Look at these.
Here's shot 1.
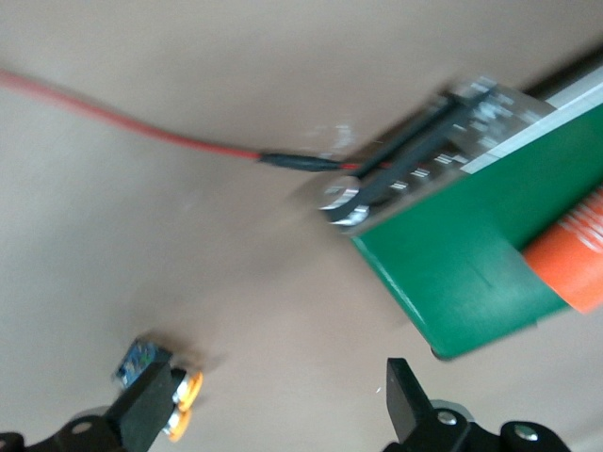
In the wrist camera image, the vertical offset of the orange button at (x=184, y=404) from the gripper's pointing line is 12.9 cm down.
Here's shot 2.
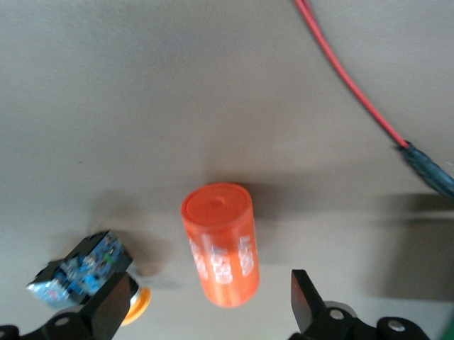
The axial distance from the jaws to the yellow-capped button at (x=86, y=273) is 5.1 cm.
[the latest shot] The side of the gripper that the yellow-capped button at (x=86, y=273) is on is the left.
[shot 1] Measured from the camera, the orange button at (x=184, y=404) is 36.2 cm away.
